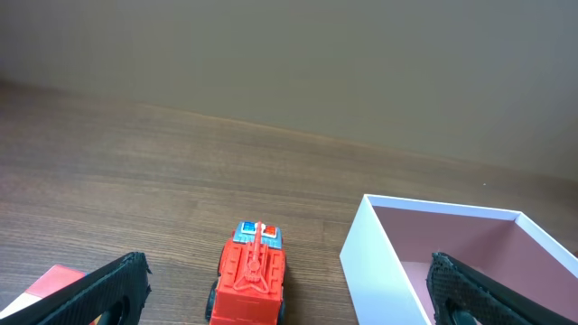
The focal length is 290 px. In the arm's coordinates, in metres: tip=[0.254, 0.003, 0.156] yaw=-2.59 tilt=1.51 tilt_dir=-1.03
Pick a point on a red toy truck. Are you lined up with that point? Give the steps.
Red toy truck: at (246, 301)
Where the gripper would land if it went straight down: below the image
Gap right in the image ≈ -0.007 m
Gap up in the image ≈ 0.061 m
Image right, in the arm's axes = (cos(yaw), sin(yaw)) = (cos(-2.59), sin(-2.59)) = (-0.852, -0.524)
Image up, in the arm's axes = (-sin(yaw), cos(yaw)) = (0.524, -0.852)
Move = gap right × image right + gap up × image up = -0.007 × (-0.852, -0.524) + 0.061 × (0.524, -0.852) = (0.038, -0.048) m
Target = tip + move = (0.254, 0.003) + (0.038, -0.048) = (0.292, -0.045) m
Distance to move = √(0.038² + (-0.048)²) = 0.061 m
Lined up (within 0.02 m)? 0.061 ≥ 0.02, so no
